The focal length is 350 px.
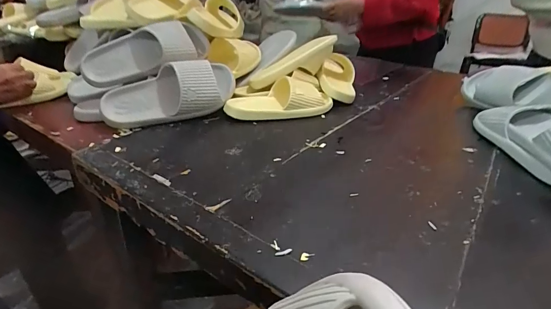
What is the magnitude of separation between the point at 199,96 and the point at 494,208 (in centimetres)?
54.1

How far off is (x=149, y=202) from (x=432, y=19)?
57.22 inches

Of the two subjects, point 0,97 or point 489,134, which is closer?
point 489,134

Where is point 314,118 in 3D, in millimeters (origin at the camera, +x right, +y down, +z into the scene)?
(84, -77, 742)

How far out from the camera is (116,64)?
75.5 centimetres

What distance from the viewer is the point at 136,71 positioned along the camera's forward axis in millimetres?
754

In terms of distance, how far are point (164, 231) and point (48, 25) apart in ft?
3.181

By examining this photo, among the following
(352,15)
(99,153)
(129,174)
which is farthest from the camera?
(352,15)

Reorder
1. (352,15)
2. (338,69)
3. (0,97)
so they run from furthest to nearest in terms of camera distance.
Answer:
1. (352,15)
2. (338,69)
3. (0,97)

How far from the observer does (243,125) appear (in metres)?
0.712

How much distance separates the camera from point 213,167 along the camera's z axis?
551 millimetres

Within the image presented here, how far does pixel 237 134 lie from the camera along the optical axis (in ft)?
2.242

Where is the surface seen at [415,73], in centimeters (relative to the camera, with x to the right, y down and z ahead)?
(43.0, -24.9, 106.3)

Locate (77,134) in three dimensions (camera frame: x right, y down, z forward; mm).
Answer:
(-391, -40, 683)

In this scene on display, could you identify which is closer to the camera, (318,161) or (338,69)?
(318,161)

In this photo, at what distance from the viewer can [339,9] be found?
1.649 m

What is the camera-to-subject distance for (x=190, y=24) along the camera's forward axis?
2.596ft

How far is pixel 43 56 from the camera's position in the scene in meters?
1.043

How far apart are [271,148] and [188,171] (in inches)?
5.70

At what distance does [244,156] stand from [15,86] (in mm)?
558

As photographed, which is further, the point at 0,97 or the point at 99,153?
the point at 0,97

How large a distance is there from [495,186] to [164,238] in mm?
474

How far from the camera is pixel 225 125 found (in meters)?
0.717
